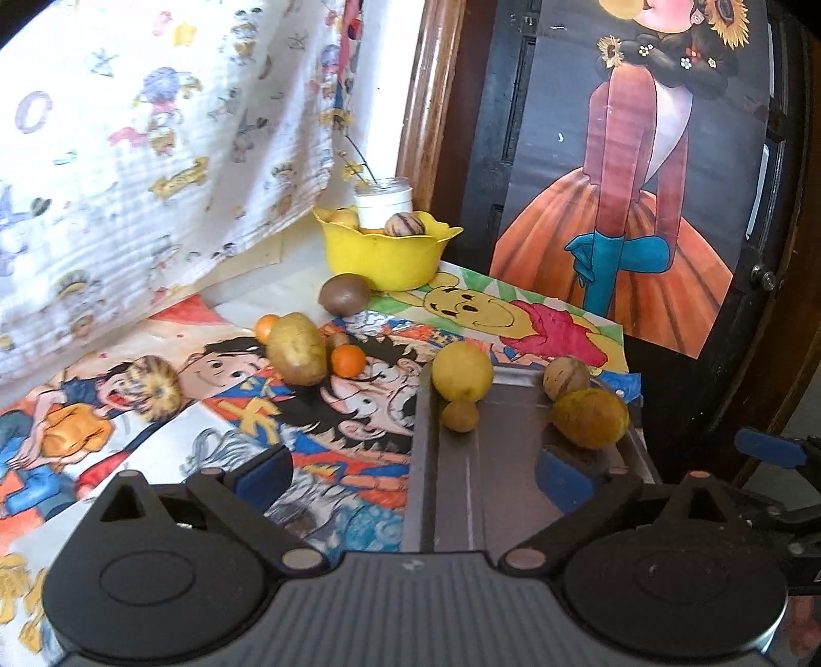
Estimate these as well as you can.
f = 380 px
The segment joining the brown kiwi-like fruit seen at 344,294 and the counter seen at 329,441 has a length of 21.9 cm.
The segment joining the white jar seen at 384,201 and the striped brown-yellow fruit seen at 154,395 has a length of 37.2 cm.
The segment joining the yellow scalloped plastic bowl seen at 385,254 and the small orange fruit seen at 348,360 has a length of 19.4 cm.
The segment joining the grey metal tray seen at 513,462 and the small tan round fruit seen at 461,415 has a length of 5.8 cm.
The segment joining the large yellow lemon-like fruit seen at 462,371 and the beige striped round fruit seen at 566,377 has a length of 10.3 cm.
The segment joining the oblong tan potato-like fruit seen at 296,349 and the yellow-brown round fruit seen at 590,418 has a length of 24.8 cm.
